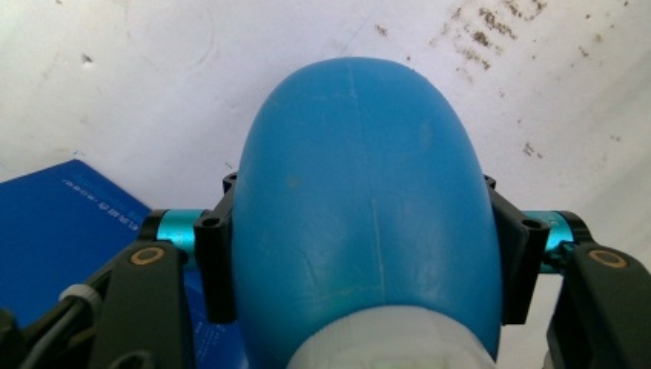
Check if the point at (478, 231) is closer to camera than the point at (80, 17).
Yes.
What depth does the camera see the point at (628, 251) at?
~25.1 cm.
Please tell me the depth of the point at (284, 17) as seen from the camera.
~19.2 cm.
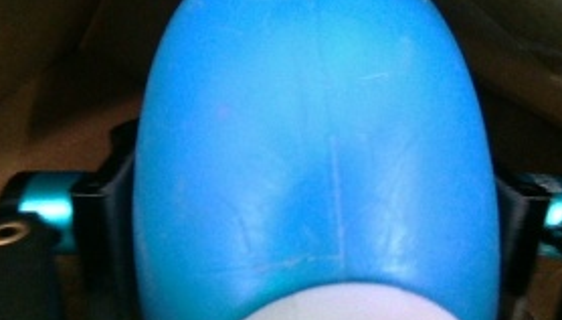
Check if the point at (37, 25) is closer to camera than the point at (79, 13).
Yes.
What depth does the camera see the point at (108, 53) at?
~19.7 cm.
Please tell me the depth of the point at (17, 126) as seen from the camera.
~11.4 cm.
